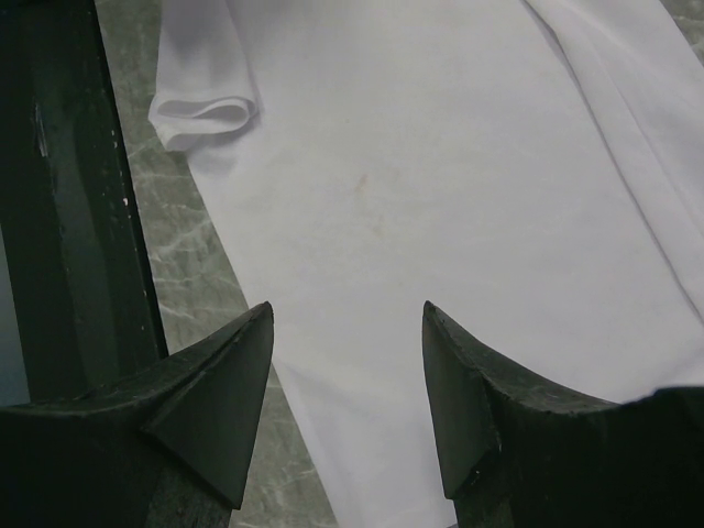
Point <246, 183> sits 339 mm from the camera.
The scene depth at point <223, 474> is 98 mm.
In this image, the depth of point <444, 173> is roughly 315 mm.
By my estimate, point <457, 410> is 93 mm from the camera.
Between point <189, 380> and point <340, 79>, the one that comes first in depth is point <189, 380>.
Measured from the camera, point <32, 25> is 390 mm away.
